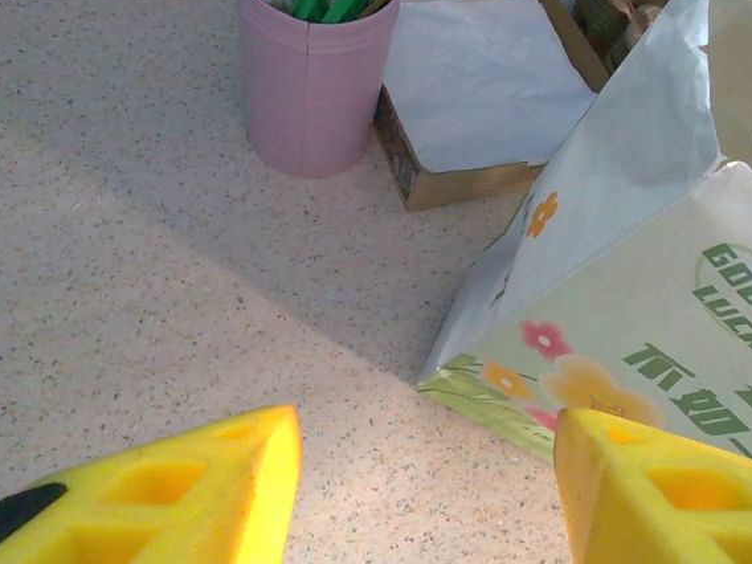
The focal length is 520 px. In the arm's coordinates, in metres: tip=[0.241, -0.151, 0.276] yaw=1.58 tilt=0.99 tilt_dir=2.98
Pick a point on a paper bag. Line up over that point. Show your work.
Paper bag: at (653, 291)
Going straight down, the gripper lands at: (321, 497)
Error right in the image ~ 0.083 m
Error up in the image ~ 0.052 m
Image right, in the arm's axes = (cos(yaw), sin(yaw)) = (cos(1.58), sin(1.58)) = (-0.009, 1.000)
Image up, in the arm's axes = (-sin(yaw), cos(yaw)) = (-1.000, -0.009)
Move = error right * image right + error up * image up = 0.083 * (-0.009, 1.000) + 0.052 * (-1.000, -0.009) = (-0.053, 0.083) m
Goal = tip + move = (0.241, -0.151) + (-0.053, 0.083) = (0.188, -0.068) m
Length of the move = sqrt((-0.053)**2 + 0.083**2) = 0.098 m
Lined up already (within 0.02 m)? 0.098 >= 0.02, so no
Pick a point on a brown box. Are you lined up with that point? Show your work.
Brown box: at (424, 189)
Going straight down, the gripper lands at: (321, 497)
Error right in the image ~ 0.055 m
Error up in the image ~ 0.216 m
Image right, in the arm's axes = (cos(yaw), sin(yaw)) = (cos(1.58), sin(1.58)) = (-0.009, 1.000)
Image up, in the arm's axes = (-sin(yaw), cos(yaw)) = (-1.000, -0.009)
Move = error right * image right + error up * image up = 0.055 * (-0.009, 1.000) + 0.216 * (-1.000, -0.009) = (-0.216, 0.053) m
Goal = tip + move = (0.241, -0.151) + (-0.216, 0.053) = (0.025, -0.098) m
Length of the move = sqrt((-0.216)**2 + 0.053**2) = 0.222 m
Lined up (within 0.02 m)? 0.222 >= 0.02, so no
